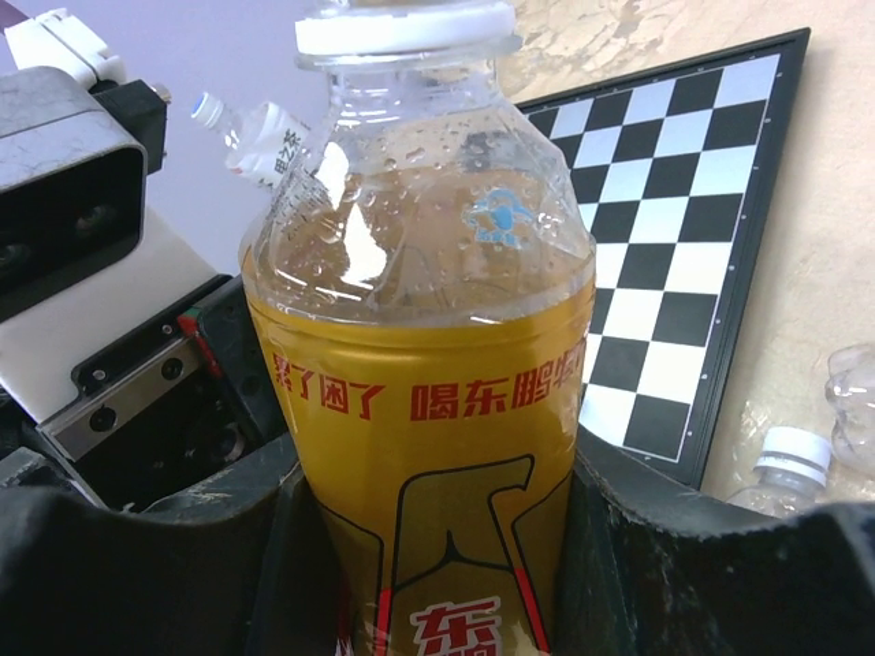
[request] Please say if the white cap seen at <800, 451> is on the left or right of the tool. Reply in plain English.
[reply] Pretty sure it's right.
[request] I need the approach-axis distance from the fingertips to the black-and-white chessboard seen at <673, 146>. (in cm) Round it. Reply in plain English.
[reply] 27 cm or so.
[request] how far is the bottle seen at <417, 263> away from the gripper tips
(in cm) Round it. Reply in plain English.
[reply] My estimate: 9 cm.
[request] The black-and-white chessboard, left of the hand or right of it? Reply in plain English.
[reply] Hmm, right.
